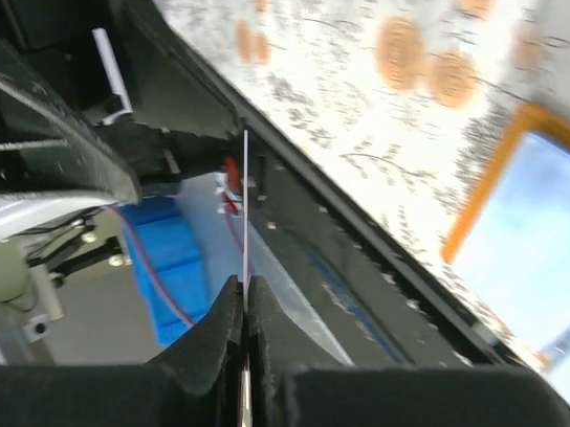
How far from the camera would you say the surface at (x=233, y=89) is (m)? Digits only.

0.496

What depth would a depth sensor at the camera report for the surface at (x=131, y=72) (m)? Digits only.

0.222

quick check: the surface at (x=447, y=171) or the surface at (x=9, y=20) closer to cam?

surface at (x=9, y=20)

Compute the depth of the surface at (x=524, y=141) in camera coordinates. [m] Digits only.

0.211

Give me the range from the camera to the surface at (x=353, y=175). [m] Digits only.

0.339

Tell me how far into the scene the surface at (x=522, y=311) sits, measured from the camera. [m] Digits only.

0.232

